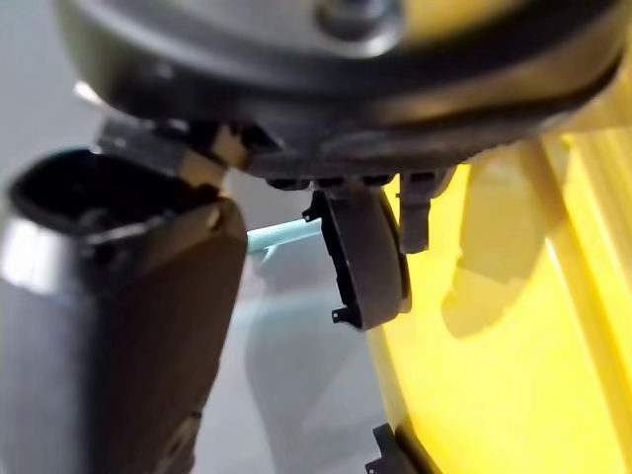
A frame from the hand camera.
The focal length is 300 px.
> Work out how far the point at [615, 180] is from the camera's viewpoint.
It's roughly 9.1 cm from the lens.
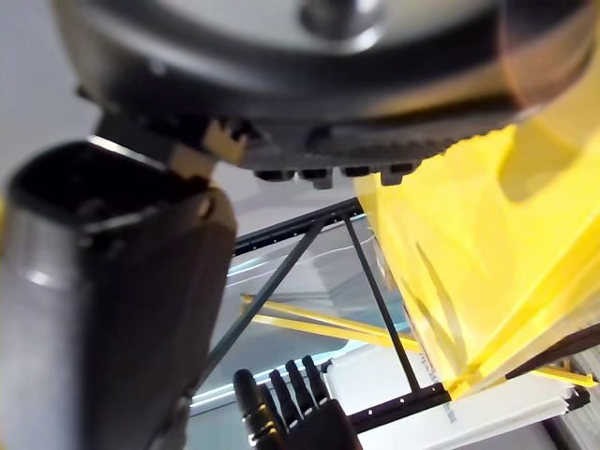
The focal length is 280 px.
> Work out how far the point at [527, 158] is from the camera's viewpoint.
It's roughly 13.4 cm from the lens.
